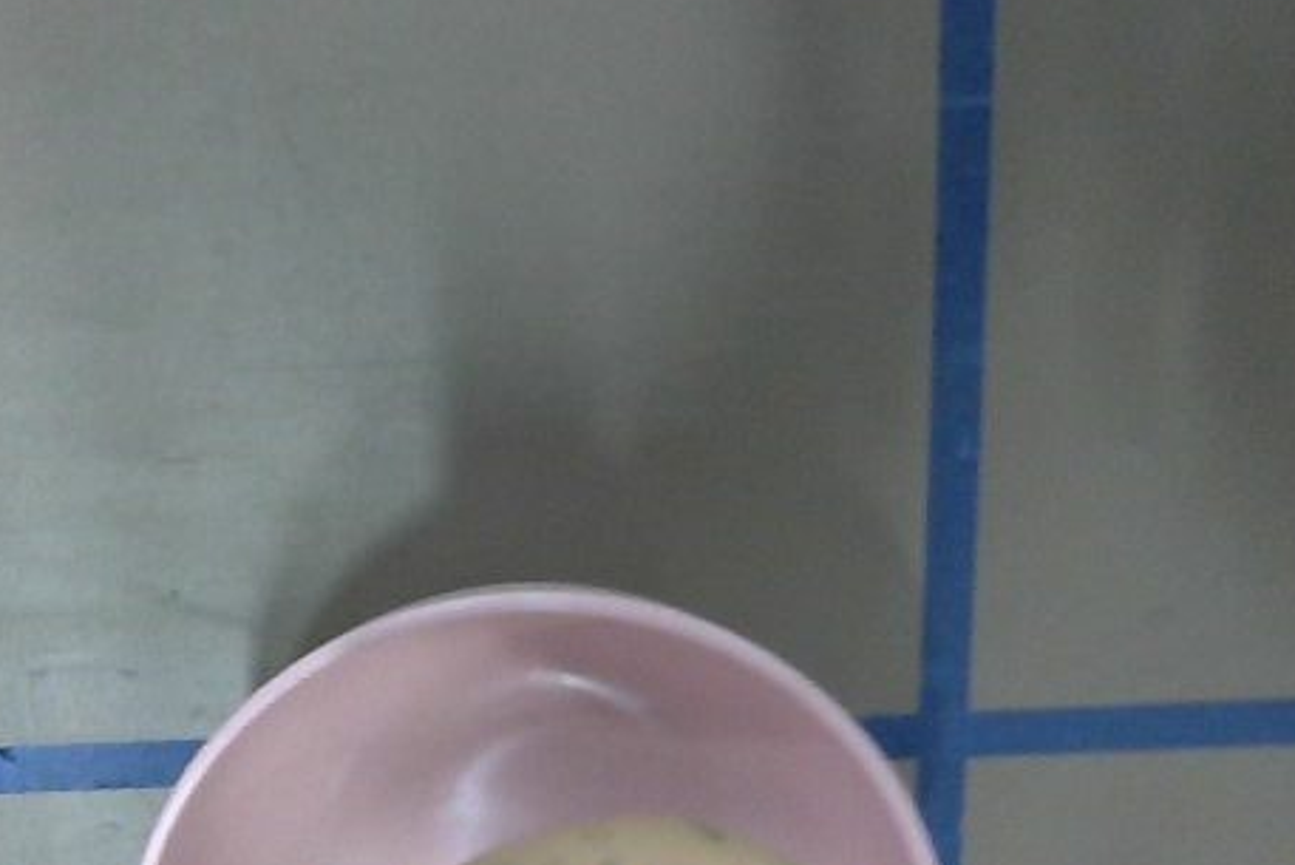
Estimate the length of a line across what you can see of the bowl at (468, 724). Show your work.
True size ~ 11.6 cm
Edges: (142, 860), (865, 733)
Apparent size = sqrt((865 - 142)**2 + (860 - 733)**2) = 734 px
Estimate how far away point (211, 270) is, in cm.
24.5
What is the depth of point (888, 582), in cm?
25.6
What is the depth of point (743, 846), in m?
0.153
